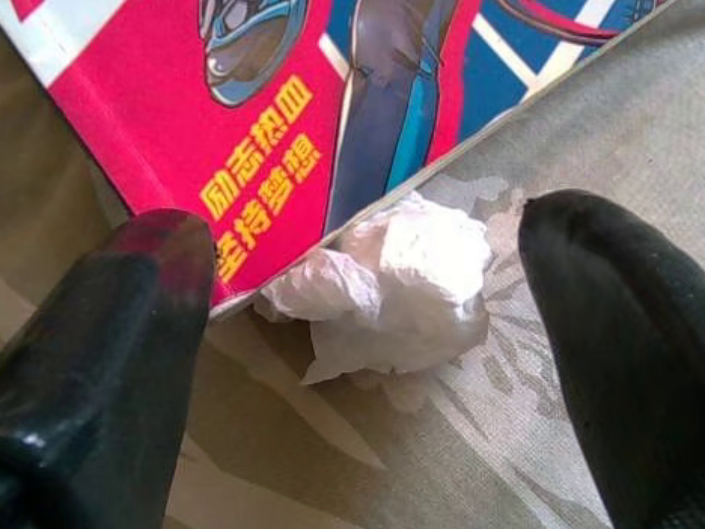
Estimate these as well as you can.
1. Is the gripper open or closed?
The gripper is open.
2. For this image, determine the depth of the spot at [131, 20]. Measure in centimetres. Number only.
10.7
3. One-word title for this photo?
Tissue
4. how far away is the crumpled white tissue at [383, 290] from the camera in this shot
Measure in centimetres. Number only.
10.1
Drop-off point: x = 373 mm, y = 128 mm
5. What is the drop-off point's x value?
373 mm
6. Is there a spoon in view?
No, there isn't.
7. What depth would a depth sensor at the camera report for the spot at [527, 473], in centimetres? Number only.
11.2
